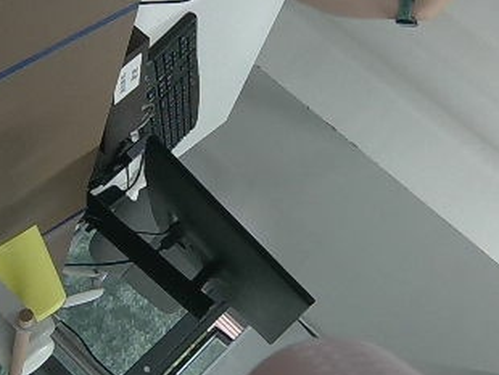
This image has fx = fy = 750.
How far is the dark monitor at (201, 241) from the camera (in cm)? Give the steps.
Real span ≈ 31.7 cm
Endpoints: (146, 184), (287, 328)
Span in pixels = √((287 - 146)² + (328 - 184)²) = 202 px
Depth = focal length · real span / span in pixels = 750 · 31.7 / 202 = 117.7 cm
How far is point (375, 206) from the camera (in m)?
2.424
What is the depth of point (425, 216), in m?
2.316
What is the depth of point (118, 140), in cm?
114.2
